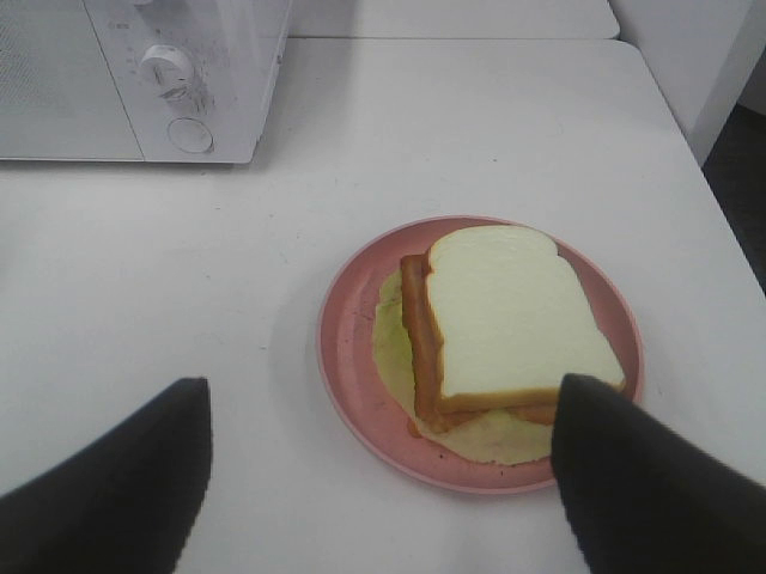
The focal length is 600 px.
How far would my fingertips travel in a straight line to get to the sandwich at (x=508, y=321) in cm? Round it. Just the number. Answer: 26
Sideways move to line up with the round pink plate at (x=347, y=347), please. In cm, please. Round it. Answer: left by 2
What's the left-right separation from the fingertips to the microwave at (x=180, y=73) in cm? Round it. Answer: left by 14
